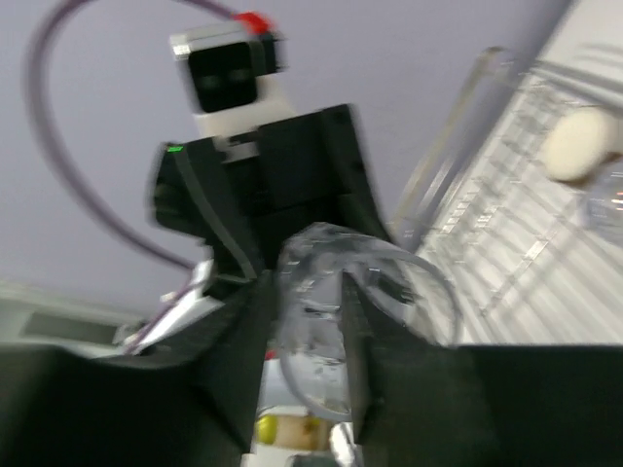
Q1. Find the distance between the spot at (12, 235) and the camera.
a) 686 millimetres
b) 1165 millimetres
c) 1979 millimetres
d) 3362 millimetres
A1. a

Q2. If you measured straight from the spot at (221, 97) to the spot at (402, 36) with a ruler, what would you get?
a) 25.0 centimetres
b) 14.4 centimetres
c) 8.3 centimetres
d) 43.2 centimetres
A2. d

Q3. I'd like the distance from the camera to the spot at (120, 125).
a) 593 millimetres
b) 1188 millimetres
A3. a

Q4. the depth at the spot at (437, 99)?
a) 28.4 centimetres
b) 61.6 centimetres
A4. b

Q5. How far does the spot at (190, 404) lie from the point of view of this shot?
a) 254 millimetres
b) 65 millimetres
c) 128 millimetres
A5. b

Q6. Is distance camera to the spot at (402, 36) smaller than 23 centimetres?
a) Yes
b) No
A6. b

